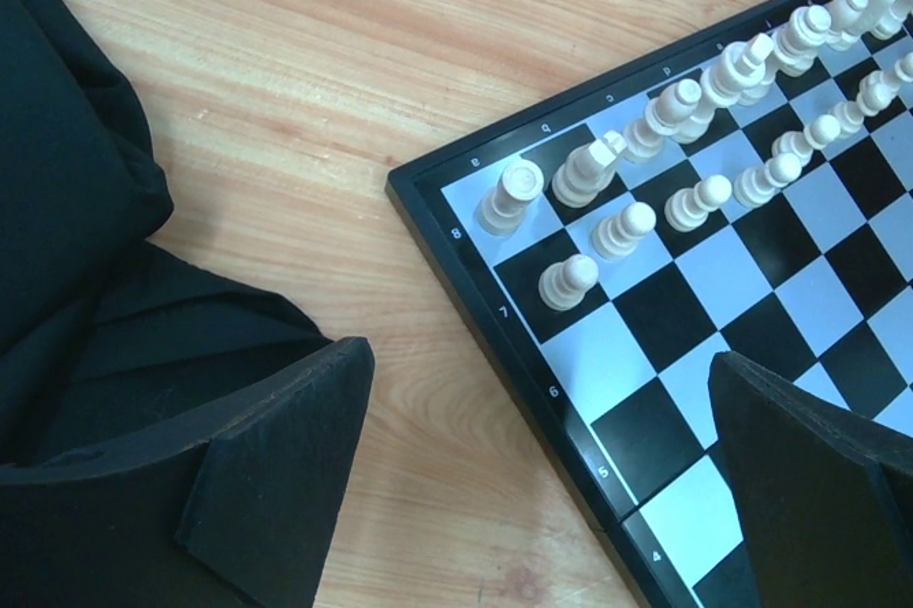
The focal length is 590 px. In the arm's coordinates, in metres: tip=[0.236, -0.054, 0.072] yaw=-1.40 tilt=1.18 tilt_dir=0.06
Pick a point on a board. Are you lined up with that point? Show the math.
Board: at (898, 286)
Going straight down, the gripper lands at: (488, 388)
Offset right in the image ≈ 0.172 m
Offset up in the image ≈ 0.050 m
Image right, in the arm's axes = (cos(yaw), sin(yaw)) = (cos(-1.40), sin(-1.40)) = (0.170, -0.985)
Image up, in the arm's axes = (-sin(yaw), cos(yaw)) = (0.985, 0.170)
Move = offset right × image right + offset up × image up = 0.172 × (0.170, -0.985) + 0.050 × (0.985, 0.170) = (0.078, -0.161) m
Target = tip + move = (0.236, -0.054) + (0.078, -0.161) = (0.314, -0.215) m
Distance to move = √(0.078² + (-0.161)²) = 0.179 m
Lined up (within 0.02 m)? 0.179 ≥ 0.02, so no
